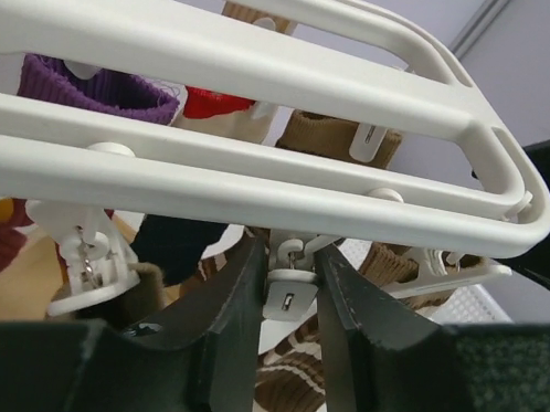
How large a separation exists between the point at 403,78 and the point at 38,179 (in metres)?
0.118

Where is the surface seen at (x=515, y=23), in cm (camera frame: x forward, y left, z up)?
(78.3, -45.2, 34.3)

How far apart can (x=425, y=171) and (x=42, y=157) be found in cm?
98.0

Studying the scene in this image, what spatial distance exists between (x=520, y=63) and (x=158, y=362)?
92.3 centimetres

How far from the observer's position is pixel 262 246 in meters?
0.137

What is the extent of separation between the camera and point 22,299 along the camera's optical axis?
1.586 ft

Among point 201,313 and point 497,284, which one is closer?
point 201,313

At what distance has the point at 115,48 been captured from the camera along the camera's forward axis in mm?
112

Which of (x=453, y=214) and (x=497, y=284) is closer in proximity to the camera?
(x=453, y=214)

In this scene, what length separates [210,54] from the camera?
0.119 meters

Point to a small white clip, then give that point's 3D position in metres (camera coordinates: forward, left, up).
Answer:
[292, 287], at (0.130, -0.005, -0.024)

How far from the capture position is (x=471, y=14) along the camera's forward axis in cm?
80.9

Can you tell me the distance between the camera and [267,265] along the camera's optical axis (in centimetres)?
13.6

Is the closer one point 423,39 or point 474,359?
point 474,359

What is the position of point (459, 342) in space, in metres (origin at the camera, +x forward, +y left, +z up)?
(0.033, -0.014, -0.011)

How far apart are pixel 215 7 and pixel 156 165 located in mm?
494

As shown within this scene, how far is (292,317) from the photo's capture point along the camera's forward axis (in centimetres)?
13.9

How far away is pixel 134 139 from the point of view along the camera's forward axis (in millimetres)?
96

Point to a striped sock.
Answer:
(288,411)
